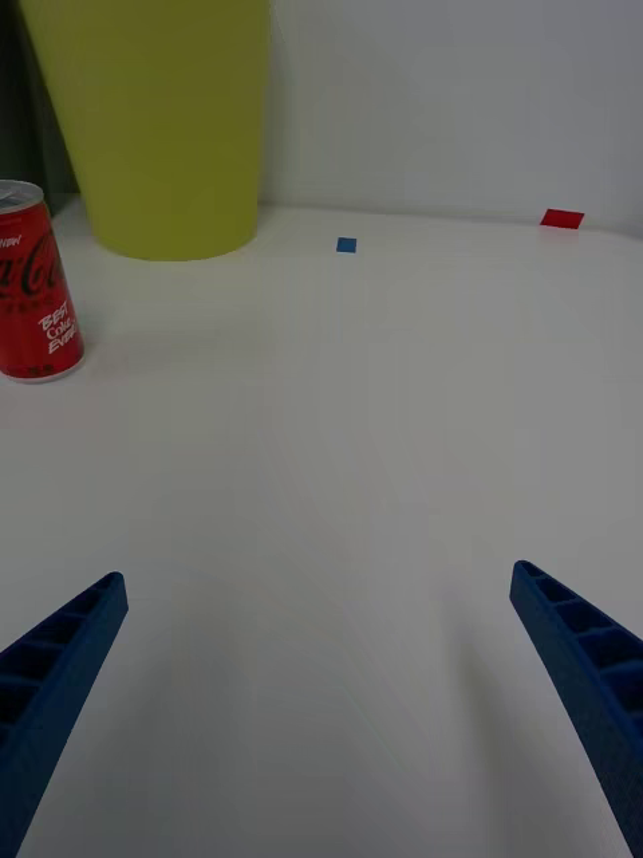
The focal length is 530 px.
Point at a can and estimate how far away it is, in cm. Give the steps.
Location: (39, 326)
Endpoints: (42, 191), (42, 381)
Size in the image = 381 - 191 = 190 px
True size: about 10.7 cm
Depth = focal length * true size / size in the image = 530 * 10.7 / 190 = 29.8 cm
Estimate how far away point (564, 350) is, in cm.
39.2
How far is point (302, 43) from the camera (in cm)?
50.0
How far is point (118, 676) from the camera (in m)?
0.191
